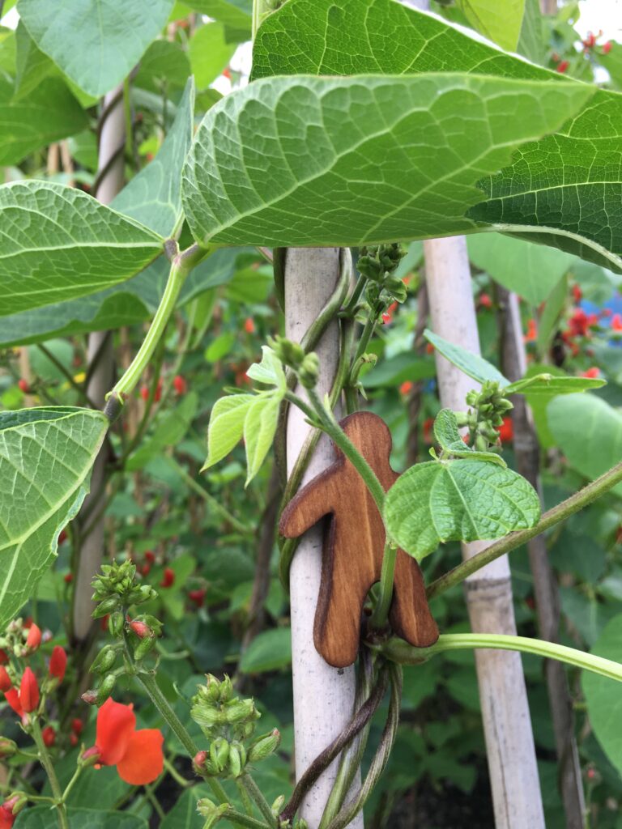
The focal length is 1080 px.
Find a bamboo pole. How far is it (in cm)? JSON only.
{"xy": [97, 374], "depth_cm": 59.9}
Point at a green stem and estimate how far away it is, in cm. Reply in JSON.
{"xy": [159, 318], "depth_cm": 35.6}
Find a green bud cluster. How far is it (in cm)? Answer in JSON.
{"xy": [484, 414], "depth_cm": 36.9}
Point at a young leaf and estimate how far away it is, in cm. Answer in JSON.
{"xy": [357, 157], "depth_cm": 28.7}
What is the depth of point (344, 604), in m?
0.356
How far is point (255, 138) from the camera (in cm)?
29.4
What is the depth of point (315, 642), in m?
0.357
